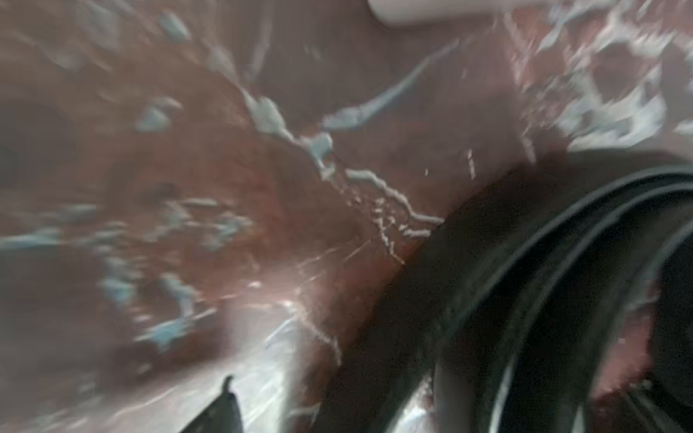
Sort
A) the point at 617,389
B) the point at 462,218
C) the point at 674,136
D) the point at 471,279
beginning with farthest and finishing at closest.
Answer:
1. the point at 617,389
2. the point at 674,136
3. the point at 462,218
4. the point at 471,279

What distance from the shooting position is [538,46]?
12.0 centimetres

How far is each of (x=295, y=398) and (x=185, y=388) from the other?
0.094 ft

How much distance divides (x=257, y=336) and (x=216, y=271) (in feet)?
0.07

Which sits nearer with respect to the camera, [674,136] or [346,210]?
[346,210]

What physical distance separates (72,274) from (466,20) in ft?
0.38

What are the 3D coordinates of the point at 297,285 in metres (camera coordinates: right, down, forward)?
(-0.012, 0.017, 0.121)

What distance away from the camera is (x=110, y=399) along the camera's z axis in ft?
0.39

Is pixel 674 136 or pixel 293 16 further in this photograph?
pixel 674 136

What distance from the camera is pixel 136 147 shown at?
105 millimetres

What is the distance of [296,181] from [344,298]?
3.5 cm

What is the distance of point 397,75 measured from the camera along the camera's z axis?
113mm

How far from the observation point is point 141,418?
0.395ft

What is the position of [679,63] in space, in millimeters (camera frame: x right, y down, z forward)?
(129, -56, 135)

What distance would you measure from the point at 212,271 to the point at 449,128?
74mm

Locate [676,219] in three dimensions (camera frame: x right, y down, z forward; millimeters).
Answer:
(93, 1, 101)

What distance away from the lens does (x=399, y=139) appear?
0.12 metres

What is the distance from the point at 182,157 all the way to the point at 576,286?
104mm

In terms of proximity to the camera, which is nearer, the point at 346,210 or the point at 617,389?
the point at 346,210

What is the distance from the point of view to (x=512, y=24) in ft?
0.38

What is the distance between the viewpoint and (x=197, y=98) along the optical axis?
10.5cm

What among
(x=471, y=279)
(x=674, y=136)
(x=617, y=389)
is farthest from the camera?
(x=617, y=389)

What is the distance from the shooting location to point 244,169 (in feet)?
0.36
